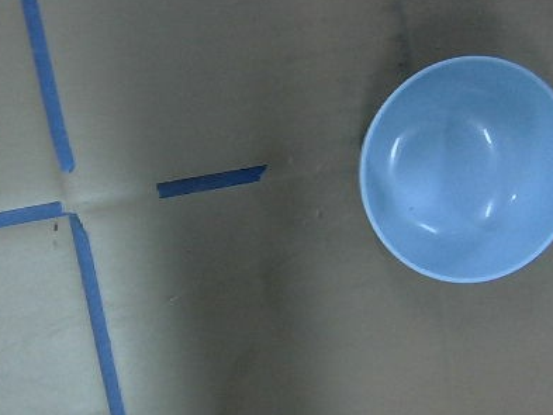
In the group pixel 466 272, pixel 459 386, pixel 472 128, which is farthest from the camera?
pixel 459 386

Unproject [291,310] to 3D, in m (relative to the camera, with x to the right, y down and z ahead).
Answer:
(0.010, 0.070, 0.445)

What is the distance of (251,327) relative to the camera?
443mm

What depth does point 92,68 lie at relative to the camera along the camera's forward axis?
411mm

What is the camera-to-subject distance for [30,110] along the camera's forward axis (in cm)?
40.8

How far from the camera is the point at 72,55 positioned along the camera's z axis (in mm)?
408

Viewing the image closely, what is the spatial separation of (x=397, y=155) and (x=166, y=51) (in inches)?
6.44

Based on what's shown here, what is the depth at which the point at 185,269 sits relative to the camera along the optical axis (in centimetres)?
43.2

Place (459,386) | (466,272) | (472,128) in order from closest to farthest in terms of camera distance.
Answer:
(466,272) → (472,128) → (459,386)

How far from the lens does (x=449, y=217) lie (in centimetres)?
44.3

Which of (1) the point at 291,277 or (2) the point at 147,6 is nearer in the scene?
(2) the point at 147,6

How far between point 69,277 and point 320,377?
18.5 cm

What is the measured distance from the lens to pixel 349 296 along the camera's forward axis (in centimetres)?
45.0

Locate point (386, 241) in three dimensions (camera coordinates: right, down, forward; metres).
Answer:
(0.064, 0.020, 0.388)

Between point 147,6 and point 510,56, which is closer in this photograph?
point 147,6

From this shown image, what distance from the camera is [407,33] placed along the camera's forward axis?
437mm

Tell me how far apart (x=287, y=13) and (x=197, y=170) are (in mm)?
117

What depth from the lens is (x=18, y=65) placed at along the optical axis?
404 mm

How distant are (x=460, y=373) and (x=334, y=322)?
0.326ft

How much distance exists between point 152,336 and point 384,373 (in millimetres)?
164

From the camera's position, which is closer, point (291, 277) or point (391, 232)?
point (391, 232)

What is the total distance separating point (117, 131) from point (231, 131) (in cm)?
7.4

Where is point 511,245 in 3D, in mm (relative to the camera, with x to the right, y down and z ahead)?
(147, 24, 419)
